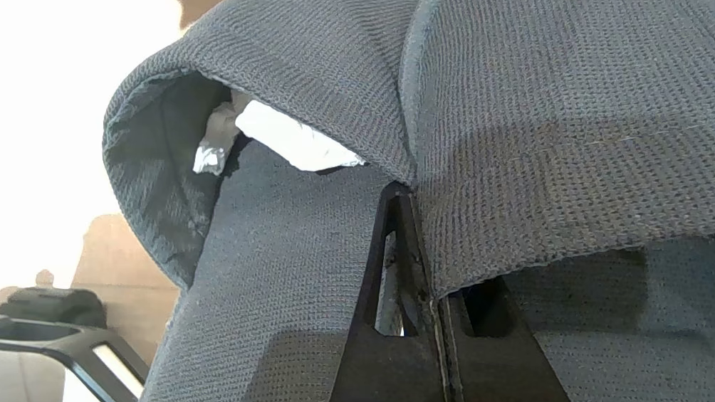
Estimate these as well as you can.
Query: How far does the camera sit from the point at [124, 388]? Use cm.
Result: About 34.5 cm.
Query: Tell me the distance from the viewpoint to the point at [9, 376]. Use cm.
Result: About 32.4 cm.
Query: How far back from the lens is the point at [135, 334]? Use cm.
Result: About 56.2 cm.
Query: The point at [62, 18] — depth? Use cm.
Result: About 58.2 cm.
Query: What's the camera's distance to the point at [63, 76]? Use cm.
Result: About 57.9 cm.
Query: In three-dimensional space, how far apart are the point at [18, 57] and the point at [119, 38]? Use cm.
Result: About 12.2 cm.
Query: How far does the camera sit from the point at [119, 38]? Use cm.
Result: About 58.1 cm.
